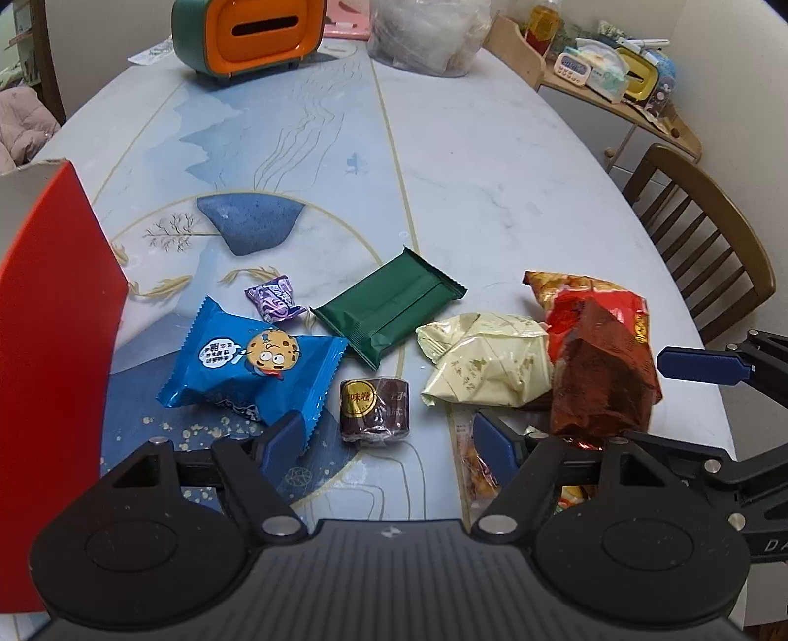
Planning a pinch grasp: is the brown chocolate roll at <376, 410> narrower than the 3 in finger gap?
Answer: yes
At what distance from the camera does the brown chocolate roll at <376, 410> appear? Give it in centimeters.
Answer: 17.1 cm
